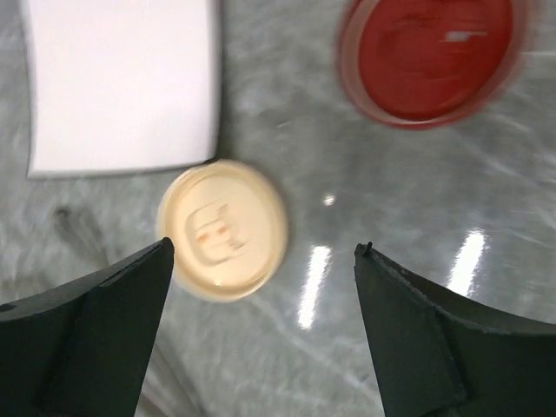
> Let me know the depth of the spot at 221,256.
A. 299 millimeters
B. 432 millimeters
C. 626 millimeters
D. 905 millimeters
A
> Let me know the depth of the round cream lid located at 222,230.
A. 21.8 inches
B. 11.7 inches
B
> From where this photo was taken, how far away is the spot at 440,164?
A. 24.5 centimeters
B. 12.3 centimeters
A
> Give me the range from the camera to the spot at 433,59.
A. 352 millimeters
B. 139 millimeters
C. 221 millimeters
C
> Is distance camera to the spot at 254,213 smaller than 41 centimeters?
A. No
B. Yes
B
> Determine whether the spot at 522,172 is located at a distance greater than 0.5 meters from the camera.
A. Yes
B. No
B
